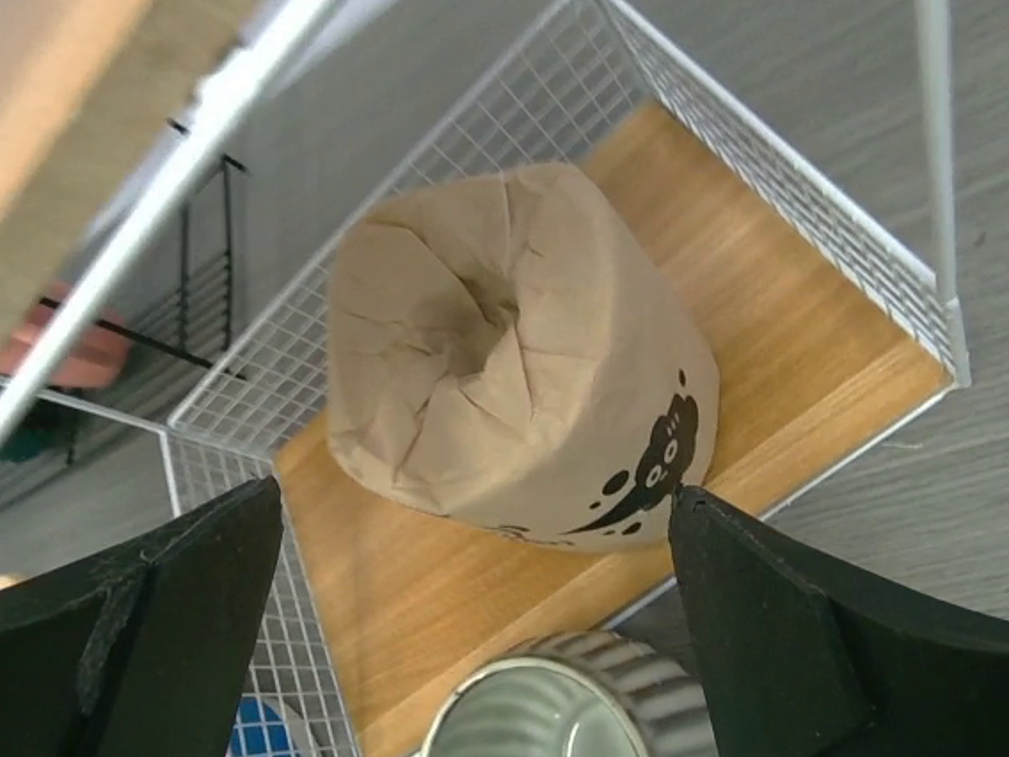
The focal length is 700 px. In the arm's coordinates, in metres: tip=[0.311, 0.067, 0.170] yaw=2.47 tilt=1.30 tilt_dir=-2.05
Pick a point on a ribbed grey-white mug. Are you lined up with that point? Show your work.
Ribbed grey-white mug: pixel (576, 740)
Where the gripper would land if lowered vertically: (708, 580)
Gap right in the picture: about -0.057 m
Gap up in the picture: about -0.058 m
Picture right, in the arm's axes = (cos(yaw), sin(yaw)) = (cos(2.47), sin(2.47)) = (-0.783, 0.622)
Picture up, in the arm's axes = (-sin(yaw), cos(yaw)) = (-0.622, -0.783)
Move = gap right * picture right + gap up * picture up = -0.057 * (-0.783, 0.622) + (-0.058) * (-0.622, -0.783) = (0.081, 0.010) m
Target = tip + move = (0.311, 0.067) + (0.081, 0.010) = (0.392, 0.077) m
Distance to move = sqrt(0.081^2 + 0.010^2) = 0.082 m
Lined up (within 0.02 m)? 0.082 >= 0.02, so no
